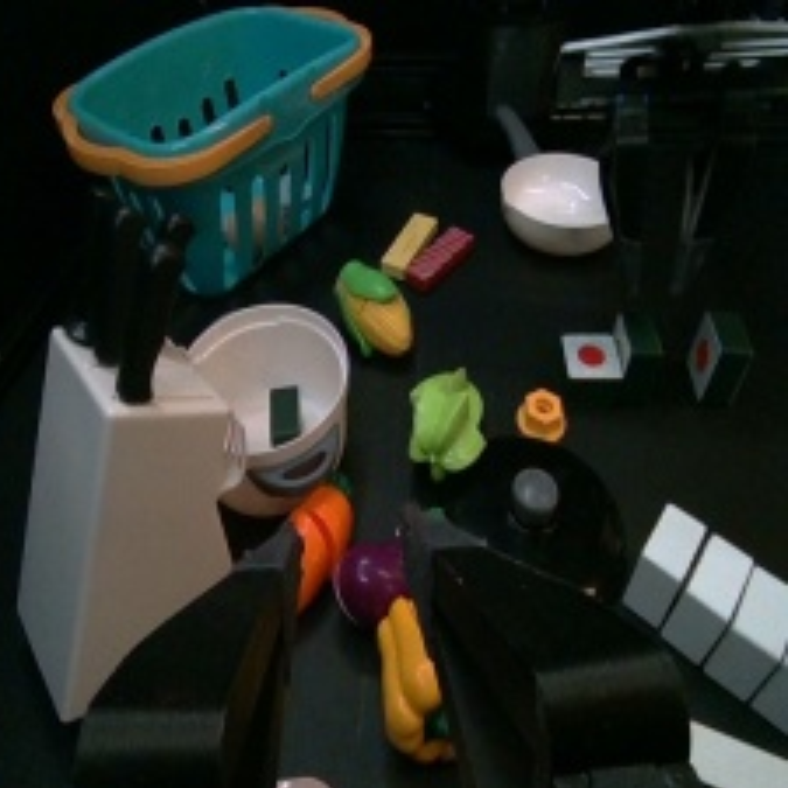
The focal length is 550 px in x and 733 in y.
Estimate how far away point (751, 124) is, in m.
0.28
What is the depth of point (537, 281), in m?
0.54
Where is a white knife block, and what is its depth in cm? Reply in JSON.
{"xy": [124, 530], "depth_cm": 28.0}
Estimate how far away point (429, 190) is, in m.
0.65
